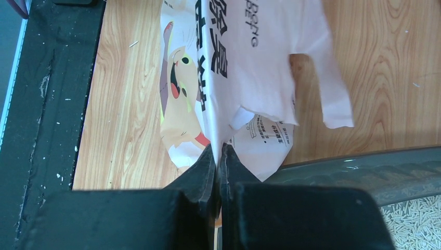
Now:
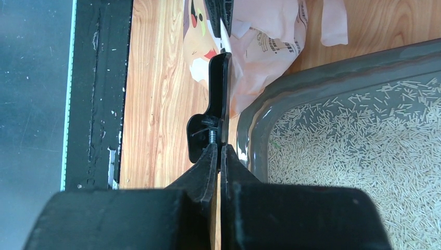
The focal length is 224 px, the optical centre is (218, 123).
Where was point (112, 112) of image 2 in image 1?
[58, 175]
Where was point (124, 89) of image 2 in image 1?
[77, 149]
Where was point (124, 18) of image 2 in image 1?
[85, 64]
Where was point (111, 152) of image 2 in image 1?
hidden
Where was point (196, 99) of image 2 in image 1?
[166, 169]
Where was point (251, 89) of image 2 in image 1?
hidden
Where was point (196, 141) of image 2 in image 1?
moved
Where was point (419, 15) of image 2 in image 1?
[396, 106]
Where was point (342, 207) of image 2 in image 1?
on the gripper
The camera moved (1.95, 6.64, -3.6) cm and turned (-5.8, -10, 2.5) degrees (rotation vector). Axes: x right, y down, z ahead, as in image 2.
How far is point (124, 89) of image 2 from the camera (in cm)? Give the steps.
Same point in image 1: (77, 149)
Lens distortion: small
With the camera's turn undone = (77, 149) rotated by (5.8, 10, -2.5) degrees = (128, 130)
Disparity in y = 130 - 89 = 41 px
Pixels from centre = 130 - 123 = 7 px
Depth = (focal length · move down - pixels from centre · move ahead) / disparity = (224 · 6.64 - 7 · (-3.6)) / 41 = (1487.36 - (-25.2)) / 41 = 1512.56 / 41 = 36.9 cm
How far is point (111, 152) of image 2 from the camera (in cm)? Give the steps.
Same point in image 1: hidden, so can't triangulate
Depth ≈ 38.0 cm
